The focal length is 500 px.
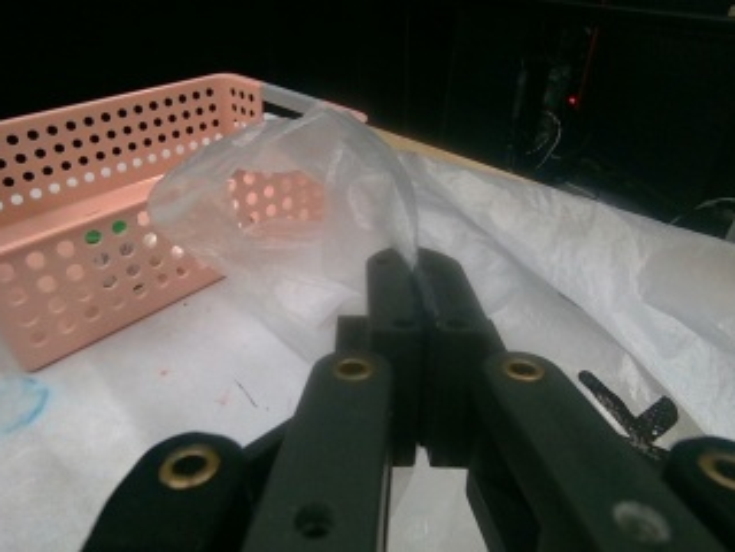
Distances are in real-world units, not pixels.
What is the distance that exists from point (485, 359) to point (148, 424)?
0.23 meters

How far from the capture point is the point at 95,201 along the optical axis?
1.467ft

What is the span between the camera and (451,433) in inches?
3.13

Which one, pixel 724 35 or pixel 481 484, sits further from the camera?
pixel 724 35

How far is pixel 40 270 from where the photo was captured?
25.6 cm

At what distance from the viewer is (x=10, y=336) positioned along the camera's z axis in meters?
0.26

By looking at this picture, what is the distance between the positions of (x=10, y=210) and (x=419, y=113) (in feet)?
4.24

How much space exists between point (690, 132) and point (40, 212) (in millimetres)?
1684

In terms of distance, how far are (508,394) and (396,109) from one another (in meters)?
1.57

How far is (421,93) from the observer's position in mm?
1497

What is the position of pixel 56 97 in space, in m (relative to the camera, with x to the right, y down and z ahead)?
(-0.661, -0.379, 1.056)

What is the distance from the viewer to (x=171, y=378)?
27.8cm

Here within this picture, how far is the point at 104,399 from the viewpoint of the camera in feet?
0.87

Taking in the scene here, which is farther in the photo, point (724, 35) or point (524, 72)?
point (524, 72)

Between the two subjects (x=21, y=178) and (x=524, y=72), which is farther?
(x=524, y=72)

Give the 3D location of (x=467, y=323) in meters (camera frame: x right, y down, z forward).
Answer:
(0.016, 0.008, 0.081)

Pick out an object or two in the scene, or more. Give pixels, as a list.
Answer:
- plastic bag (285, 208)

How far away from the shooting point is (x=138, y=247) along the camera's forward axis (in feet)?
0.96
